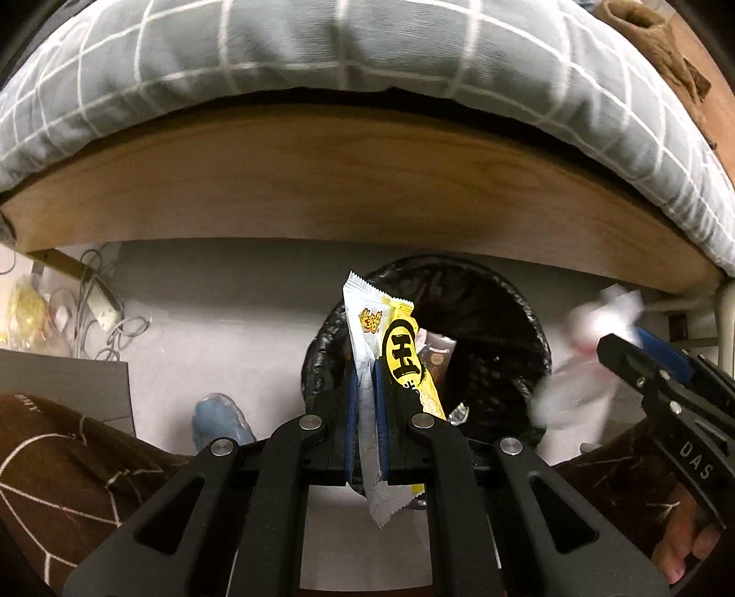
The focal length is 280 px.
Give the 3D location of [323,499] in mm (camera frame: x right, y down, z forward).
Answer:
(-83, 396, 463)

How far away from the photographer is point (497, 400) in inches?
13.28

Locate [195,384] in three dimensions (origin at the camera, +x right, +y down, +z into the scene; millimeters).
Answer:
(-338, 165, 473)

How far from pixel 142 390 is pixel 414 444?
2.118 feet

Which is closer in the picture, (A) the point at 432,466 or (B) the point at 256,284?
(A) the point at 432,466

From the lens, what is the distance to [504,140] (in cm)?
13.7

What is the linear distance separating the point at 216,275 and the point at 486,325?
0.503 meters

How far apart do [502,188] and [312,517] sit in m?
0.633

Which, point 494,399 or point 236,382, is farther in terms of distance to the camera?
point 236,382

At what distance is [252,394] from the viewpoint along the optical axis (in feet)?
1.593

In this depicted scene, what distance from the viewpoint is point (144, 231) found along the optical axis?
0.245 meters

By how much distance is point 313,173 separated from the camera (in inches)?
7.05

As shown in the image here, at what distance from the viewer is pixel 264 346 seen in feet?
1.659

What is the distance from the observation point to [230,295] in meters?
0.517

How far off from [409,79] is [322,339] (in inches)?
8.85

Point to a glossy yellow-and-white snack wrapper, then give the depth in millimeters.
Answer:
(395,349), 147 millimeters

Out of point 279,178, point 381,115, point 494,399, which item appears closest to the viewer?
point 381,115

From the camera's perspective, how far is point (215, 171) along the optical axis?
0.167 metres
